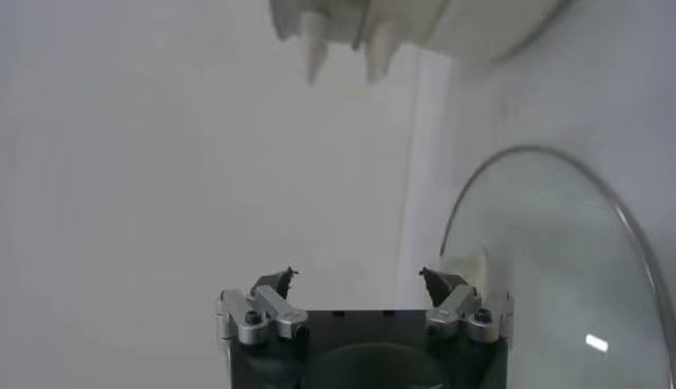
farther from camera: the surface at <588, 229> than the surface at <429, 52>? no
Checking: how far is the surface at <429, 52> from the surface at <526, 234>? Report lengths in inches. about 15.7 inches
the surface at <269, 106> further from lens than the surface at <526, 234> yes
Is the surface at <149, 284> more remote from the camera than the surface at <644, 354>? yes
